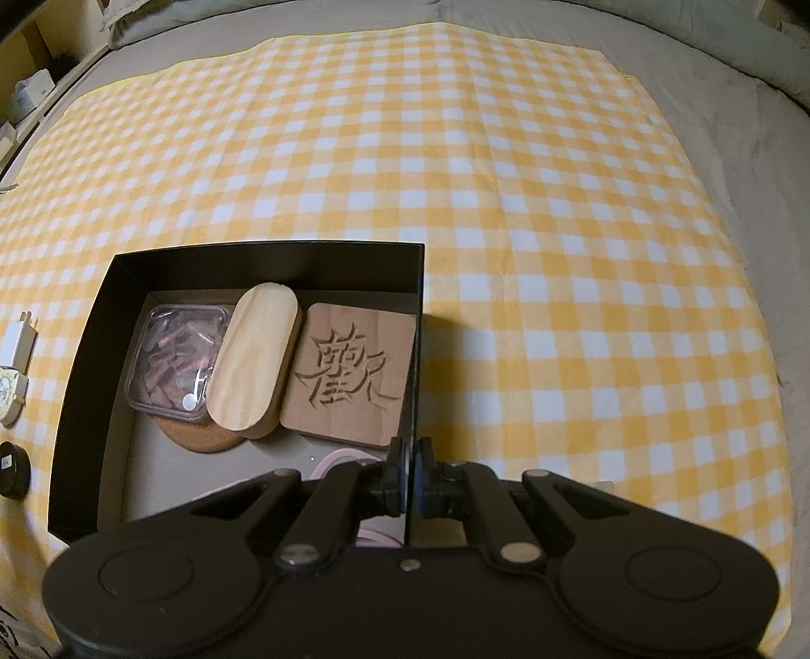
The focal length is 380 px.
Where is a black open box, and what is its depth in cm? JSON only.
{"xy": [91, 350], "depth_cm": 16.5}
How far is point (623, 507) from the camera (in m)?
0.066
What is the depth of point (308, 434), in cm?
19.1
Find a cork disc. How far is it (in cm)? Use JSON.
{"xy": [203, 441], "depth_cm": 19.5}
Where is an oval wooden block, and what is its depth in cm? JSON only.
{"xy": [253, 360], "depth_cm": 18.8}
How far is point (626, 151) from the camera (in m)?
0.304
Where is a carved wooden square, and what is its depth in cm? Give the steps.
Location: (350, 375)
Endpoints: (337, 439), (361, 307)
Apparent size = √((361 − 337)² + (439 − 307)²) = 134 px
Actual size ≈ 7.5 cm
Distance from the camera = focal length × actual size ÷ apparent size = 380 × 7.5 ÷ 134 = 21.3 cm
